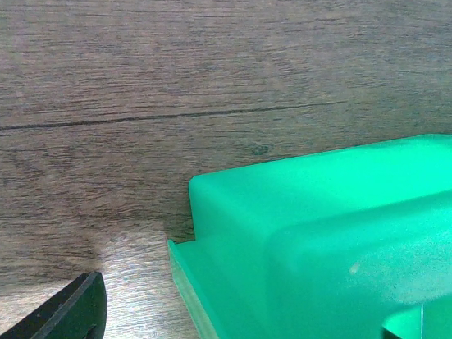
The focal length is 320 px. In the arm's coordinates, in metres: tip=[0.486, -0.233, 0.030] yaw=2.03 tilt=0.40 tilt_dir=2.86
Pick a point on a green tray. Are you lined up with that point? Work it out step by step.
Green tray: at (317, 251)
Going straight down, the gripper lands at: (194, 290)
Offset right in the image ≈ 0.007 m
Offset up in the image ≈ 0.029 m
Image right, in the arm's axes = (cos(yaw), sin(yaw)) = (cos(2.03), sin(2.03)) = (-0.443, 0.896)
Image up, in the arm's axes = (-sin(yaw), cos(yaw)) = (-0.896, -0.443)
Move = offset right × image right + offset up × image up = 0.007 × (-0.443, 0.896) + 0.029 × (-0.896, -0.443) = (-0.029, -0.007) m
New position = tip + move = (0.486, -0.233) + (-0.029, -0.007) = (0.457, -0.240) m
Distance to move = √((-0.029)² + (-0.007)²) = 0.030 m
Lined up (within 0.02 m)? 0.030 ≥ 0.02, so no
